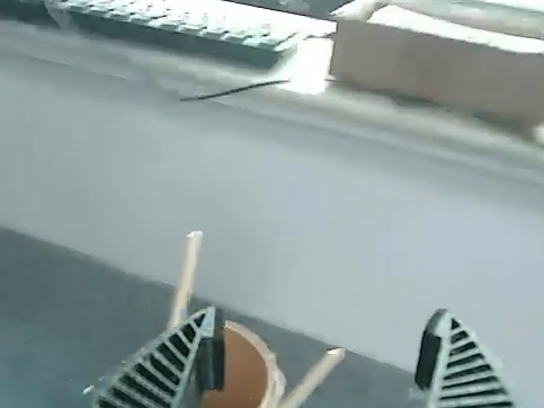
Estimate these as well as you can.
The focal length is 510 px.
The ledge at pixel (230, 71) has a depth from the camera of 44.8 cm.
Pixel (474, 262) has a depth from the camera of 46.8 cm.
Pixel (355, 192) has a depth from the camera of 48.3 cm.
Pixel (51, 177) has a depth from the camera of 63.4 cm.
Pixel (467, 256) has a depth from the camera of 46.8 cm.
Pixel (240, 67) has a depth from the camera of 44.6 cm.
